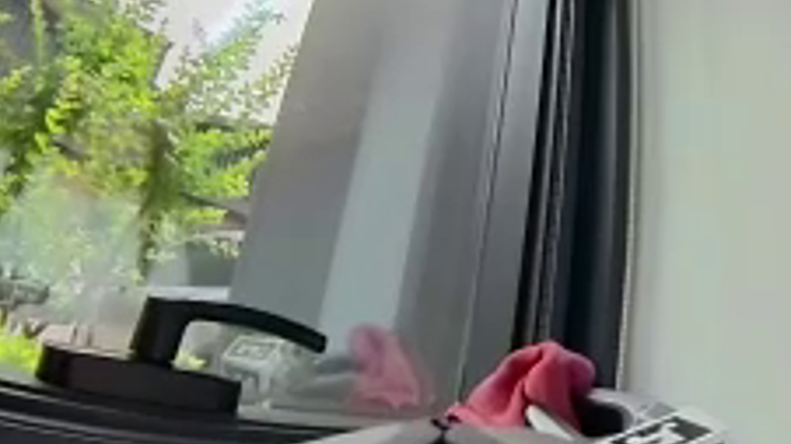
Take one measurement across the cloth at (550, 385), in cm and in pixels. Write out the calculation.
Actual size ≈ 9.9 cm
Edge pixels: (482, 382), (594, 387)
Size in pixels = √((594 − 482)² + (387 − 382)²) = 112 px
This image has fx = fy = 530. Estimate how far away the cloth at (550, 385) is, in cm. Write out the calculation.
Distance = focal length × actual size / size in pixels = 530 × 9.9 / 112 = 46.8 cm
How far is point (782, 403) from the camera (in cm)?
37.4
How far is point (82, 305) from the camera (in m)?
0.29
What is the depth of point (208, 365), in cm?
31.2
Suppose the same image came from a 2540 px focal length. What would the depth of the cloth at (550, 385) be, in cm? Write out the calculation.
Distance = focal length × actual size / size in pixels = 2540 × 9.9 / 112 = 224.5 cm
